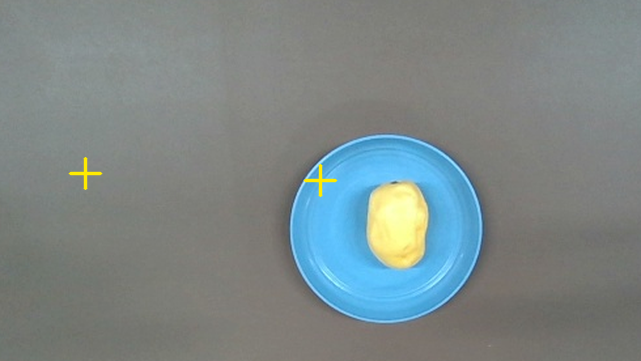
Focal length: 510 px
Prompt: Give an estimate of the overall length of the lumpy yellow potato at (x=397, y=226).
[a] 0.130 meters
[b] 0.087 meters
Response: b

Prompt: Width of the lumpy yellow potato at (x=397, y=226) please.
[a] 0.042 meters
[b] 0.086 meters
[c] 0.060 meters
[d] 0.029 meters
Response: c

